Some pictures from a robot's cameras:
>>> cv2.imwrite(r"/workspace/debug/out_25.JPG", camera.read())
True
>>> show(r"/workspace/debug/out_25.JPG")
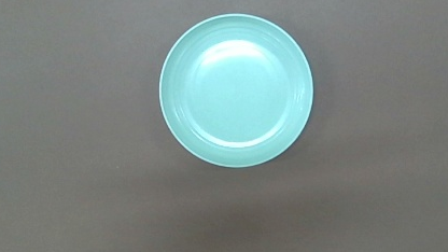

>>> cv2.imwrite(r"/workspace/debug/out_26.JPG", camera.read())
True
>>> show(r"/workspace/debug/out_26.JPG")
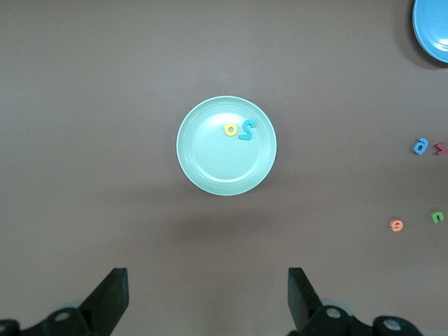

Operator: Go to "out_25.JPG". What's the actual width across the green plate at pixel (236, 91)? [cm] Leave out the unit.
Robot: 20.1
